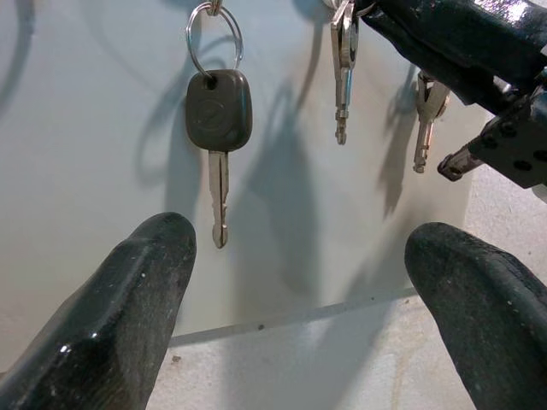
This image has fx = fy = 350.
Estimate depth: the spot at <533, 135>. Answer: Approx. 12.3 centimeters.
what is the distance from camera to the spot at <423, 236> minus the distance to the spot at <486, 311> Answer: Approx. 2.8 centimeters.
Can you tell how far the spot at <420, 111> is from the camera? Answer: Approx. 20.0 centimeters.
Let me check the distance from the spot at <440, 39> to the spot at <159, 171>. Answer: Approx. 12.6 centimeters.
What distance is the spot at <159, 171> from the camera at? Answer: Approx. 15.8 centimeters.
